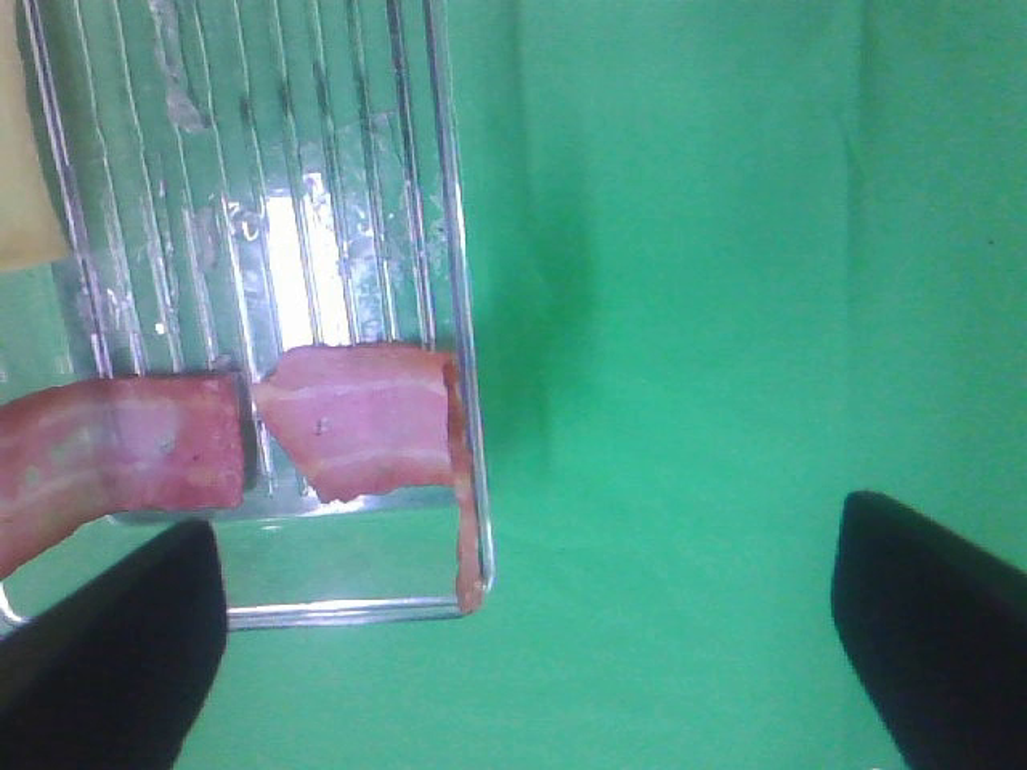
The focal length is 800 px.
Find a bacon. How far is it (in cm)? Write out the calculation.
Location: (93, 448)
Edges: (87, 380), (127, 511)
Size in pixels = √((127 - 87)² + (511 - 380)²) = 137 px
True size ≈ 4.2 cm
Distance from the camera = focal length · true size / size in pixels = 800 · 4.2 / 137 = 24.5 cm
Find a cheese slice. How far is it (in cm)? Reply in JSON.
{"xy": [29, 228], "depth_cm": 22.3}
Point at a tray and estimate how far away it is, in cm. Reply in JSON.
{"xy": [259, 164], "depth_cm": 23.0}
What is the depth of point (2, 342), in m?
0.246
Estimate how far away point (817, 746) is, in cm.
27.1
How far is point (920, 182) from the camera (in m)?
0.226
